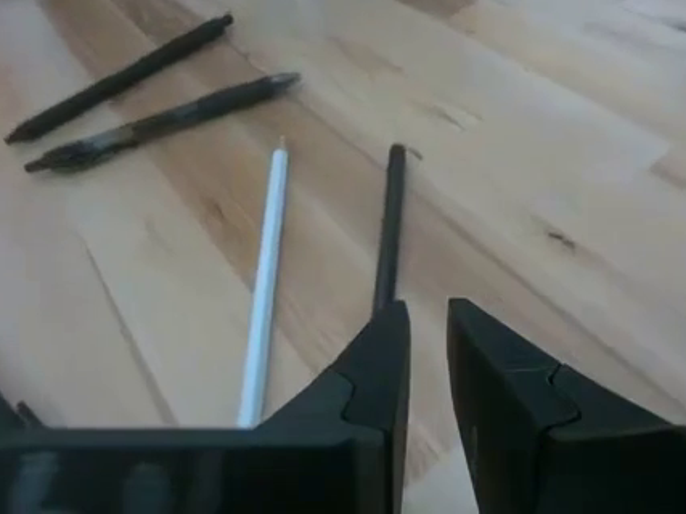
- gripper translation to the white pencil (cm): 5.2 left, 4.9 down, 5.4 forward
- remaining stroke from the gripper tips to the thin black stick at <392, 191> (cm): 11.3
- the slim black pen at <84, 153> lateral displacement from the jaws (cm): 15.5 left
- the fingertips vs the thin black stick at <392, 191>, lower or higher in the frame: lower
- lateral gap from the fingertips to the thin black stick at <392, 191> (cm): 0.5 left
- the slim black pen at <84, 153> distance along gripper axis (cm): 15.6
